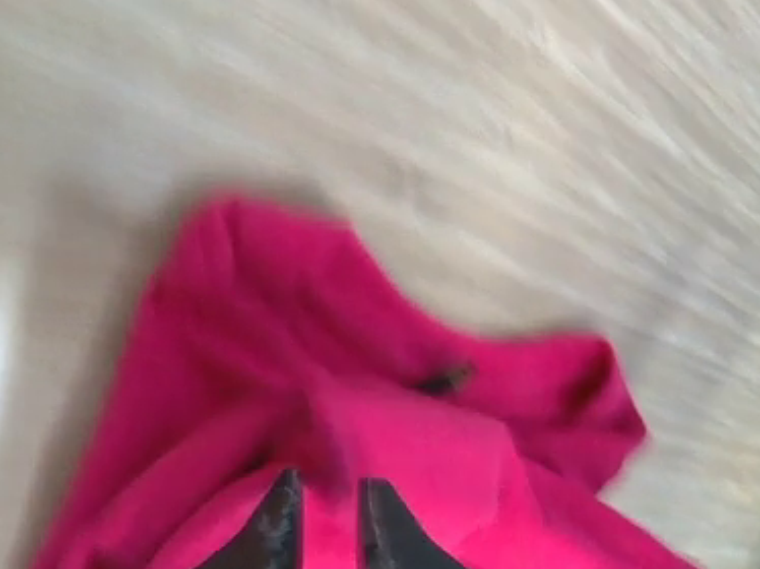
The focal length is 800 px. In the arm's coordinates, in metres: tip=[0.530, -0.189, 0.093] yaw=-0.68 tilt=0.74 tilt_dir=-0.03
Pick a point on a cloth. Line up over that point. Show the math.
Cloth: pixel (275, 356)
Spot straight below the gripper: (166, 361)
Gap right in the image ~ 0.028 m
Gap up in the image ~ -0.003 m
Image right, in the arm's axes = (cos(yaw), sin(yaw)) = (cos(-0.68), sin(-0.68)) = (0.778, -0.629)
Image up, in the arm's axes = (-sin(yaw), cos(yaw)) = (0.629, 0.778)
Move = gap right * image right + gap up * image up = 0.028 * (0.778, -0.629) + (-0.003) * (0.629, 0.778) = (0.020, -0.020) m
New position = tip + move = (0.530, -0.189) + (0.020, -0.020) = (0.550, -0.209) m
Distance to move = sqrt(0.020**2 + (-0.020)**2) = 0.028 m
Lined up already (within 0.02 m)? 0.028 >= 0.02, so no
